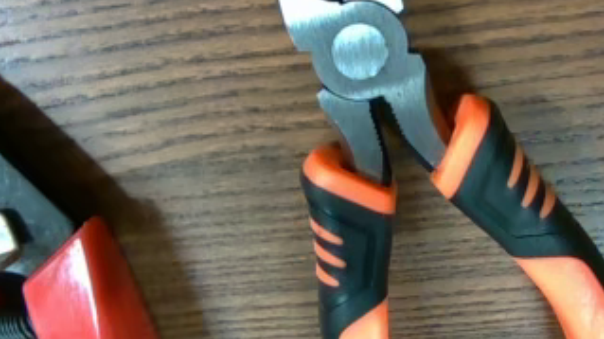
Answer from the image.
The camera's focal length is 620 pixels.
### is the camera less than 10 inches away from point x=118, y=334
Yes

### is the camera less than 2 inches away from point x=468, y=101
No

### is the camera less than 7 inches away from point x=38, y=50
Yes

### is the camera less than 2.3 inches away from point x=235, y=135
No

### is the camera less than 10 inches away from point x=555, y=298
Yes

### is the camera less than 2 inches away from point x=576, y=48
No

